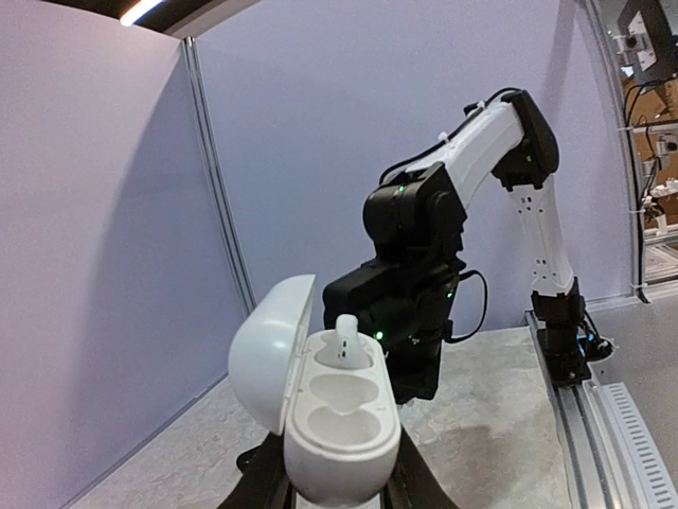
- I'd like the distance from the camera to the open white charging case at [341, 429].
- Depth: 6.4cm.
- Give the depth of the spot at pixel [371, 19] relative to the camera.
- It's roughly 73.1cm from the lens.
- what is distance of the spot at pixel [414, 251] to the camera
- The depth is 29.4cm.
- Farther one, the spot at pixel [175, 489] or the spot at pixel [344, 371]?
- The spot at pixel [175, 489], I'd say.
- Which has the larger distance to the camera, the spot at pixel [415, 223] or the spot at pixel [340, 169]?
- The spot at pixel [340, 169] is the farther one.
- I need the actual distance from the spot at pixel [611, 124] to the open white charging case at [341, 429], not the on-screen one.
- Estimated: 85.7cm.
